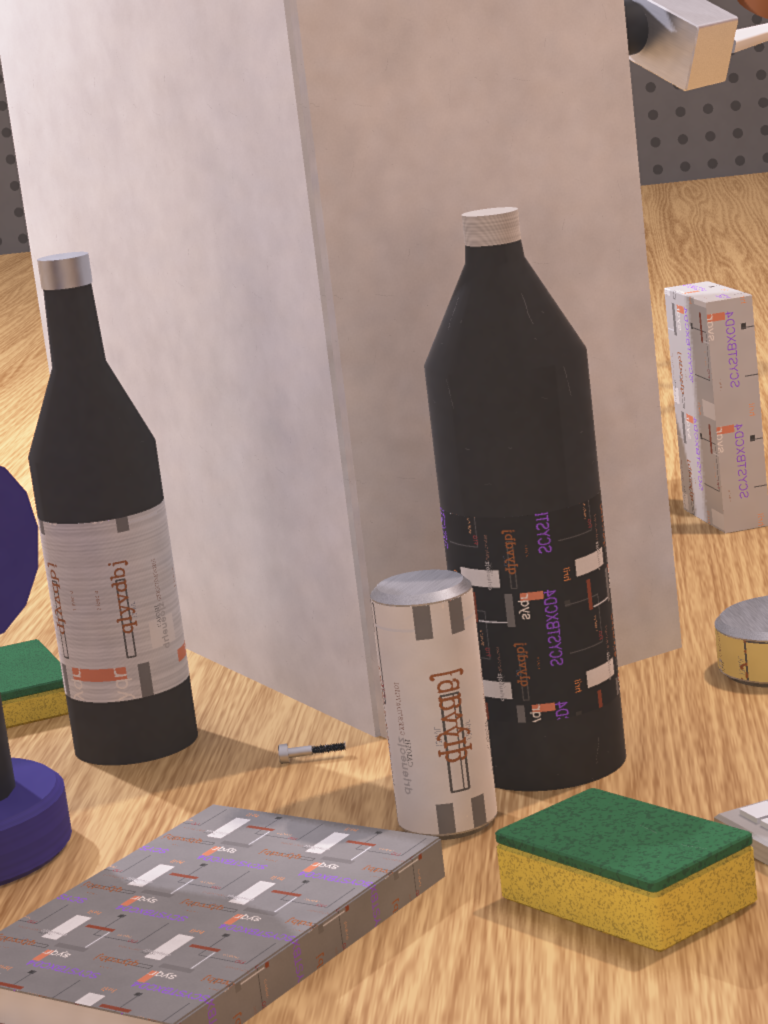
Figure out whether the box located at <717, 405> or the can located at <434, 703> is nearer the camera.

the can

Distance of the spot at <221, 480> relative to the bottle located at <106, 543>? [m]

about 0.15 meters

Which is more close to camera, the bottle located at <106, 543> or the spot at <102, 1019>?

the spot at <102, 1019>

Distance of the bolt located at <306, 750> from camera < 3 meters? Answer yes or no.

yes

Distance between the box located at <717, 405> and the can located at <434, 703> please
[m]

about 0.58 meters

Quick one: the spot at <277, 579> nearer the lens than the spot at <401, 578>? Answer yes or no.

no

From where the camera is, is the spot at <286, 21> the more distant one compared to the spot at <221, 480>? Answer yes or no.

no

